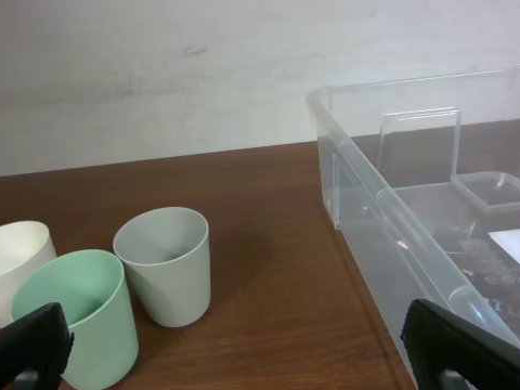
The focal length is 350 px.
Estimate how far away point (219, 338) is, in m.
0.294
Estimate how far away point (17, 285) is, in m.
0.271
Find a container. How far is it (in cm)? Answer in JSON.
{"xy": [452, 155], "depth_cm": 43.8}
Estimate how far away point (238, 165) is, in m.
0.577
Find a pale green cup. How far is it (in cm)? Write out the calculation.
Pixel: (79, 282)
Endpoints: (44, 265), (131, 365)
Size in pixels = √((131 − 44)² + (365 − 265)²) = 133 px
Actual size ≈ 10.0 cm
Depth = focal length × actual size ÷ size in pixels = 350 × 10.0 ÷ 133 = 26.3 cm
